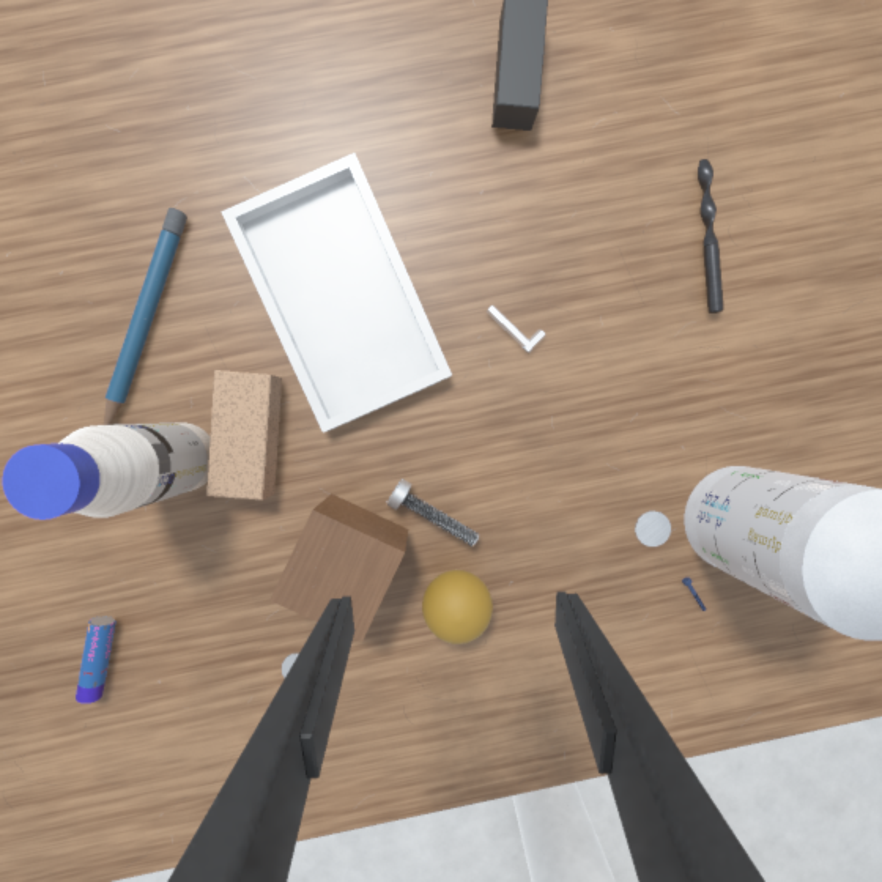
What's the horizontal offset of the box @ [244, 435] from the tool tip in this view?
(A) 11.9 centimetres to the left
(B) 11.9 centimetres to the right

A

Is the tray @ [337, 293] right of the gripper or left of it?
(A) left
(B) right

A

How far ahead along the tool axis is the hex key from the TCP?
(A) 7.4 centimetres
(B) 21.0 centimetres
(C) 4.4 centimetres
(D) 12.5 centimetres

B

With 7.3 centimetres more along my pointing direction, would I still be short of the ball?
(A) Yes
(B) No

A

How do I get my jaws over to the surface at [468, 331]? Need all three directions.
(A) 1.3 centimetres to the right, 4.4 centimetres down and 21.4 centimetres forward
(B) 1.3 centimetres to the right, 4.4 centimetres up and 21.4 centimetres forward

B

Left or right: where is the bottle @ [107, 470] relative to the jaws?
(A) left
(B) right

A

